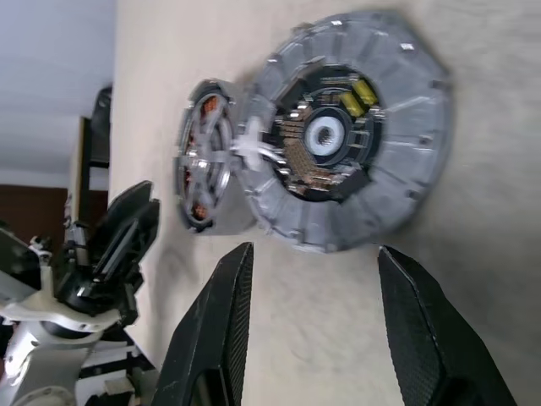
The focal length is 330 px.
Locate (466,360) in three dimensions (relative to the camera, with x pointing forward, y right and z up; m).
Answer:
(0.062, 0.037, -0.030)

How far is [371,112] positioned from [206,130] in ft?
0.325

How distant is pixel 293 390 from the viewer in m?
0.151

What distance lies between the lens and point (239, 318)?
0.249 ft

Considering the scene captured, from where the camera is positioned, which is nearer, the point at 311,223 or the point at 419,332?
the point at 419,332

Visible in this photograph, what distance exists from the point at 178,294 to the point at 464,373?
243 millimetres

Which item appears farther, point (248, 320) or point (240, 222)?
point (240, 222)

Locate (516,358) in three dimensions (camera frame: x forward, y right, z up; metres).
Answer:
(0.085, 0.064, -0.040)

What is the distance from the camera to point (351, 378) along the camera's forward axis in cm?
12.4

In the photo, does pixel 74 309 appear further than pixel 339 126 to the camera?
Yes

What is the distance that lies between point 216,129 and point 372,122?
0.289 ft

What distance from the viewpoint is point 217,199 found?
169 millimetres

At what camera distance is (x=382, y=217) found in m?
0.106

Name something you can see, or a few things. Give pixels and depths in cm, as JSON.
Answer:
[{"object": "grey round notched lid", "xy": [347, 128], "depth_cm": 11.5}]

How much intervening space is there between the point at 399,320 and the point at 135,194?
206mm

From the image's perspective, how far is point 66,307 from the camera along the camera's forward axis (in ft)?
0.768

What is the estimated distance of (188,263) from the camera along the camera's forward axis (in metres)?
0.255

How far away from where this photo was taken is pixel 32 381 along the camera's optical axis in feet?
0.848
